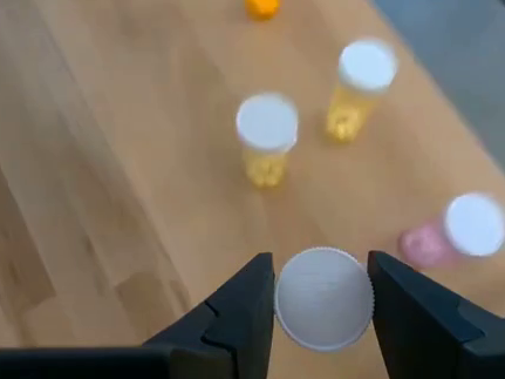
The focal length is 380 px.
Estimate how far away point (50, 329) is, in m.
0.320
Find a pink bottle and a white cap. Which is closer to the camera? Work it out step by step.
Pink bottle: at (465, 235), depth ≈ 15.3 cm
White cap: at (322, 291), depth ≈ 9.8 cm
Compare the depths: 9.8 < 15.3
Closer to the camera: white cap
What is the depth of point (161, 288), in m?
0.336
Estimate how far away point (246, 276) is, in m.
0.088
